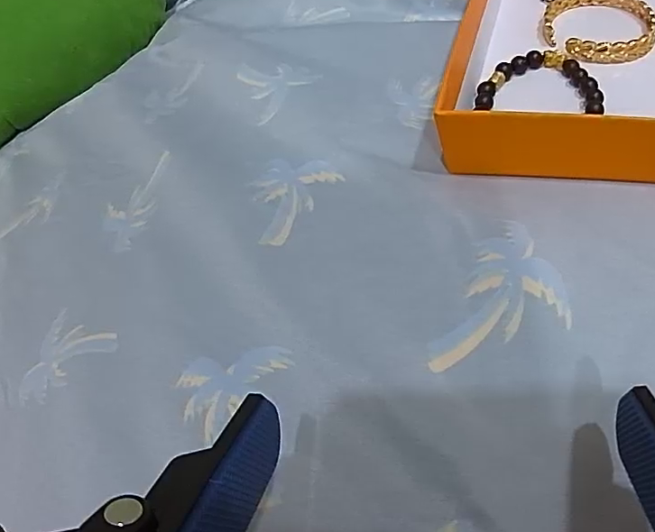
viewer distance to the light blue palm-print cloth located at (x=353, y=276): 18 cm
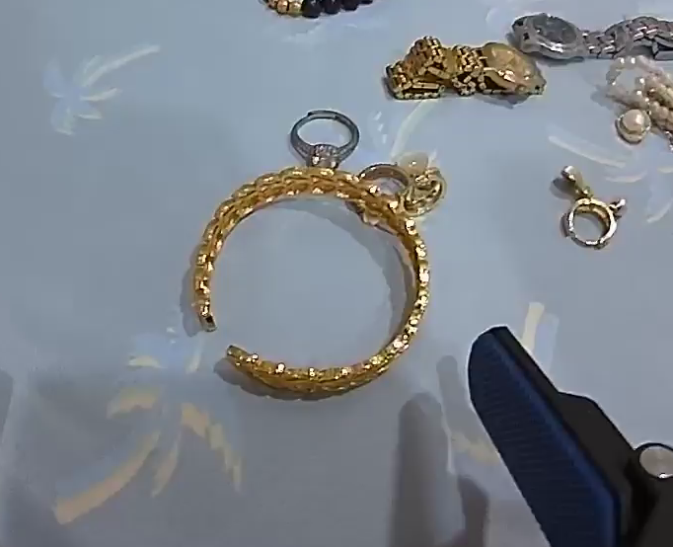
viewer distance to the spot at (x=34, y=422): 13 cm
